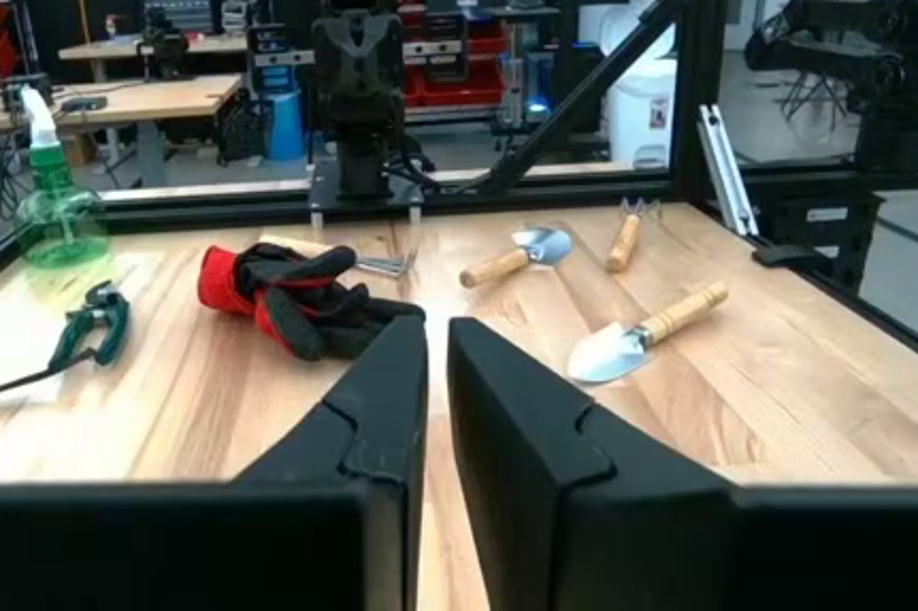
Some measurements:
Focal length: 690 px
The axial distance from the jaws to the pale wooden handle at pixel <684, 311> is 346 mm.
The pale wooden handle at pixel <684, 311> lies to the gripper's right.
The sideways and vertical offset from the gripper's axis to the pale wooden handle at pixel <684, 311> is 208 mm to the right and 163 mm down.
